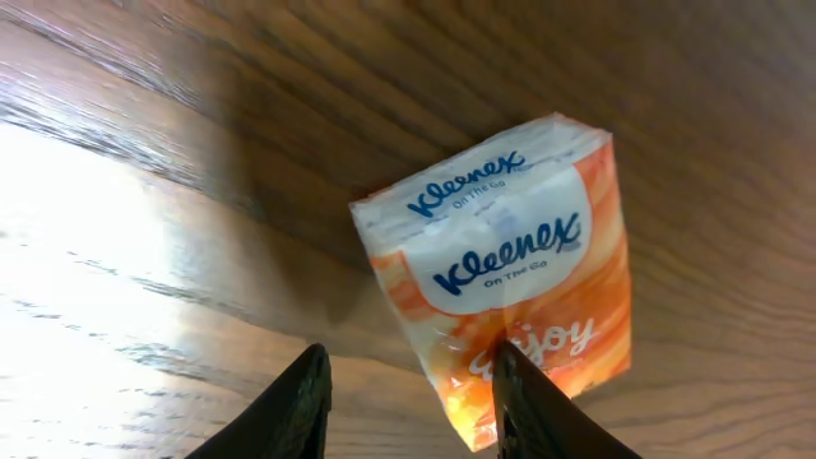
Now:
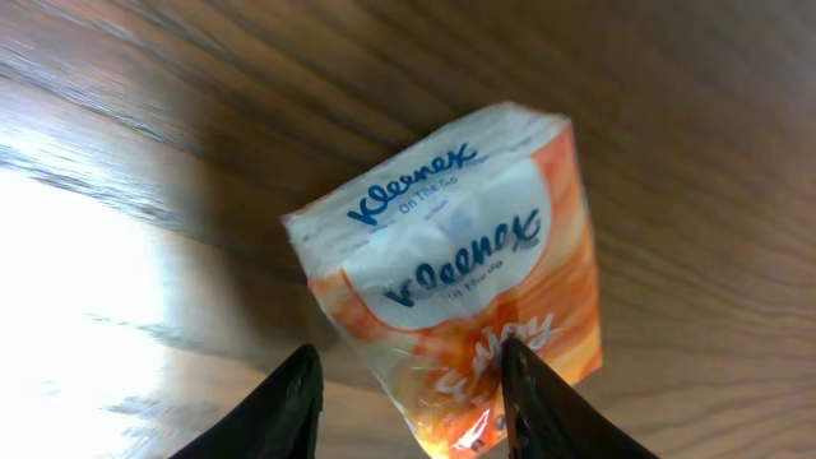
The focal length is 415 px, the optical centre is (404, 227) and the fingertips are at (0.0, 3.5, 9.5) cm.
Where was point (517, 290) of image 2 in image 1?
[557, 288]
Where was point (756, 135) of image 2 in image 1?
[775, 148]
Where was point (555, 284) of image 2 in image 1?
[593, 286]
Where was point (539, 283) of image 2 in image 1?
[579, 284]
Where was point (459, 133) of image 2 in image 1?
[510, 141]
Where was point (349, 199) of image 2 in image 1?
[409, 193]
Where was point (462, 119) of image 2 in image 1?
[513, 129]
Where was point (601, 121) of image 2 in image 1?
[636, 131]
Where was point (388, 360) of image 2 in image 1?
[429, 338]
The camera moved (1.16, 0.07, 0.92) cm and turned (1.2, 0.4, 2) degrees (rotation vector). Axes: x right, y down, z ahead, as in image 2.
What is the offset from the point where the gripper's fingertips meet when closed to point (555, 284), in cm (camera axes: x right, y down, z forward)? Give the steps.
In image 1: (593, 286)
Lens distortion: small
Corrected for the turn = (593, 286) rotated by (-1.2, -0.4, -2) degrees = (592, 288)
Parallax in x = 592 - 555 = 37 px
Pixels from centre = 592 - 404 = 188 px
Depth = (focal length × move right - pixels from centre × move ahead) / parallax = (415 × 1.16 - 188 × 0.92) / 37 = (481.4 - 172.96) / 37 = 308.44 / 37 = 8.3 cm
Right of the camera = (x - centre x) × depth / focal length = (555 - 404) × 8.3 / 415 = 3.0 cm
Down from the camera = (y - centre y) × depth / focal length = (284 - 227) × 8.3 / 415 = 1.1 cm
Offset = (right, down, depth) - fingertips = (3.0, 1.1, 8.3) - (0.0, 3.5, 9.5) = (3.0, -2.4, -1.2) cm
Between the fingers? no
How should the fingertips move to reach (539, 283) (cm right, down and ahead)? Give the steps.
In image 1: (579, 284)
Lens distortion: small
Corrected for the turn = (579, 284) rotated by (-1.2, -0.4, -2) degrees = (578, 287)
Parallax in x = 578 - 539 = 39 px
Pixels from centre = 578 - 404 = 174 px
Depth = (focal length × move right - pixels from centre × move ahead) / parallax = (415 × 1.16 - 174 × 0.92) / 39 = (481.4 - 160.08) / 39 = 321.32 / 39 = 8.2 cm
Right of the camera = (x - centre x) × depth / focal length = (539 - 404) × 8.2 / 415 = 2.7 cm
Down from the camera = (y - centre y) × depth / focal length = (283 - 227) × 8.2 / 415 = 1.1 cm
Offset = (right, down, depth) - fingertips = (2.7, 1.1, 8.2) - (0.0, 3.5, 9.5) = (2.7, -2.4, -1.3) cm
Between the fingers? no
